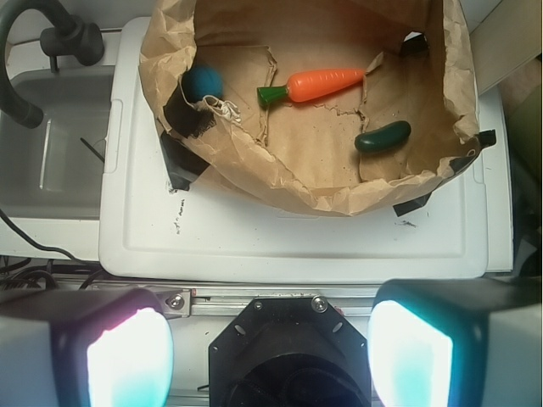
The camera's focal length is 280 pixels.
The pickle measures 2.3 centimetres across.
From where the picture was taken, the white lid is about 27.6 centimetres away.
Given the grey sink and the pickle, the farther one from the lens is the grey sink.
